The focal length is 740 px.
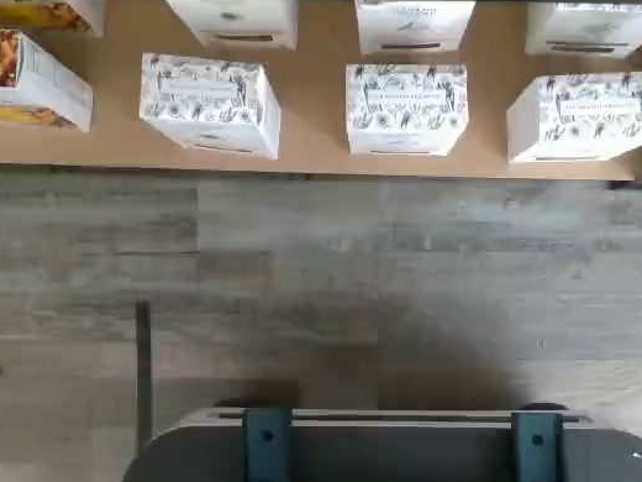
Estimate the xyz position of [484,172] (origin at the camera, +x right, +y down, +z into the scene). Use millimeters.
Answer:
(207, -86, 937)

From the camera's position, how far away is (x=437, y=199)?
100.9 centimetres

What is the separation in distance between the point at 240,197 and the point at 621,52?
524mm

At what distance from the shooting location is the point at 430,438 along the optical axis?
2.197ft

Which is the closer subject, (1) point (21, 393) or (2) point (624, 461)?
(2) point (624, 461)

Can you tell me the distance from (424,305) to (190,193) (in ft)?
1.162

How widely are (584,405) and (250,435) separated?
0.530 m

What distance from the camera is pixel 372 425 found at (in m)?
0.674

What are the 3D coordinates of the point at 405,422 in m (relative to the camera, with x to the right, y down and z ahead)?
(0.078, 0.167, 0.677)

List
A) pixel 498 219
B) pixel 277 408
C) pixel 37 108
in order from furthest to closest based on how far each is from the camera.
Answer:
pixel 498 219 → pixel 37 108 → pixel 277 408

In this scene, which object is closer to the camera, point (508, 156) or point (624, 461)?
point (624, 461)

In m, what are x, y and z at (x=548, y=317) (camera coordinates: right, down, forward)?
(0.305, 0.102, 0.985)

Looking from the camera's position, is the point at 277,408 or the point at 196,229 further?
the point at 196,229

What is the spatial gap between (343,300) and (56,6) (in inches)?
19.47

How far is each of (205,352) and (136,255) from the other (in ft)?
0.536

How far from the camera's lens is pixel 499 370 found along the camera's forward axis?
0.988 metres

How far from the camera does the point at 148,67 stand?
0.767m

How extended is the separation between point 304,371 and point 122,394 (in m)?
0.249

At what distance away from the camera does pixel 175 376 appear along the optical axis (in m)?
1.017

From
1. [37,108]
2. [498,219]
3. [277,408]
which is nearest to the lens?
[277,408]

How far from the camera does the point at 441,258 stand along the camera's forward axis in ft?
3.286

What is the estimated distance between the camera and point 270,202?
3.363ft

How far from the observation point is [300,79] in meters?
0.954
